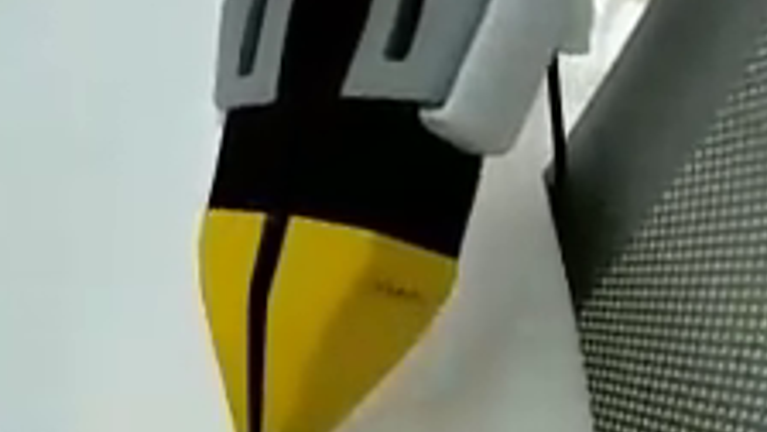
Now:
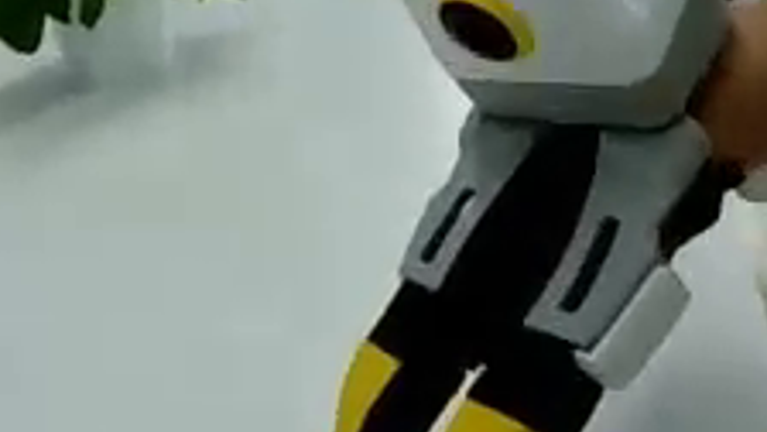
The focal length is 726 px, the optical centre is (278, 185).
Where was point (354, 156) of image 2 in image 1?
out of view
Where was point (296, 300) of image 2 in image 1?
out of view
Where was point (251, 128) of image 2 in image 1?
out of view
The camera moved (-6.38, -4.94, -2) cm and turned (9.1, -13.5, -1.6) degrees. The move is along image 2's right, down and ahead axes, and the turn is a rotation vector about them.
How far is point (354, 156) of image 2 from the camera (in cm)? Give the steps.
Match in image 1: out of view, so can't triangulate
Depth by eye: about 53.3 cm
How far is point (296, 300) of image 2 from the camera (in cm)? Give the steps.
Match in image 1: out of view, so can't triangulate
Depth by eye: about 36.9 cm
